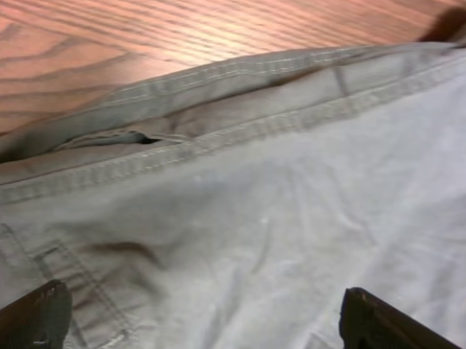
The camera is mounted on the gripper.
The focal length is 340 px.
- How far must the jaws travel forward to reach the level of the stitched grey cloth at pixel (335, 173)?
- around 15.0 centimeters
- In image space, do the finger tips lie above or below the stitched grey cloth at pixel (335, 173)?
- below
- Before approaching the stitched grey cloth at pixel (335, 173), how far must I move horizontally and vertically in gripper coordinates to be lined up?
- 9.2 centimeters to the right / 3.1 centimeters down
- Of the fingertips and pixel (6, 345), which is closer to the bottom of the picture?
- pixel (6, 345)
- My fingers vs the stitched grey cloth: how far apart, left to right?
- 9.2 centimeters to the right
